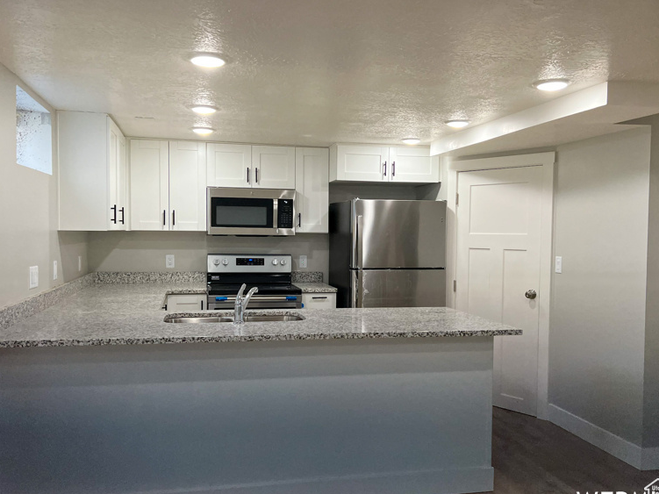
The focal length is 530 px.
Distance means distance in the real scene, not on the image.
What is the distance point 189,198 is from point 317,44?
8.60 feet

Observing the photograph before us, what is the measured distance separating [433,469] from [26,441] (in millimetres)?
1962

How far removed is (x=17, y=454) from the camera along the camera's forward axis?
7.68ft

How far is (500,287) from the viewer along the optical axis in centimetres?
417

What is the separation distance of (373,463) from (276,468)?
0.49 m

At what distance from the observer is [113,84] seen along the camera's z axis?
2.70 metres

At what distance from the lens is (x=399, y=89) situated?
2.75 meters

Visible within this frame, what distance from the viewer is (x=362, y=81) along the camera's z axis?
2.59 m

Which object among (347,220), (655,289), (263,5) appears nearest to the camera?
(263,5)

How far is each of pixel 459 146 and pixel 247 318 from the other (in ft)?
6.83

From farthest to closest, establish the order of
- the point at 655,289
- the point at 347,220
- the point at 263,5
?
the point at 347,220 > the point at 655,289 > the point at 263,5

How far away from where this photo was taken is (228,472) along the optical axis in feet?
8.32

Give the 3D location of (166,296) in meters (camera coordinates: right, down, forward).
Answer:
(-1.24, 0.37, 3.99)

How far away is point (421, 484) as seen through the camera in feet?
8.93

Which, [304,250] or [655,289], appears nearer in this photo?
[655,289]

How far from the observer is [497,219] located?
13.8 feet

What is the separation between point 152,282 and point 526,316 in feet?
10.3

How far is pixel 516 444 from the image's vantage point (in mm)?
3390

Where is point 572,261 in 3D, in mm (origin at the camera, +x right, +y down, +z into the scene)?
(1690, 98, 3664)

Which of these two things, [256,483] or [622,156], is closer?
[256,483]

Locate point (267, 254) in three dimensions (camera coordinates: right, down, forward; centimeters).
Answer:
(-57, 7, 484)

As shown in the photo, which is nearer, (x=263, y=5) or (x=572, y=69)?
(x=263, y=5)

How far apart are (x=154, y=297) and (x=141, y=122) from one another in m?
1.23
